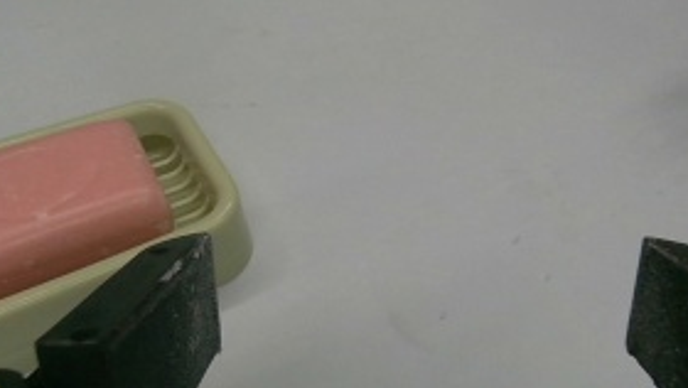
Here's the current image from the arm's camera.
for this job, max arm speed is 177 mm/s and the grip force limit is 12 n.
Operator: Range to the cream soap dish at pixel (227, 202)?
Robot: roughly 20.1 cm
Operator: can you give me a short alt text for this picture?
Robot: pink bar in a dish beside gripper fingers
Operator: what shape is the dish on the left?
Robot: it looks like a rectangle with rounded corners.
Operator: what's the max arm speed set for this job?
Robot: the max arm speed is 177 mm/s.
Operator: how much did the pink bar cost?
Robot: i can't tell the price of the pink bar from a photo.
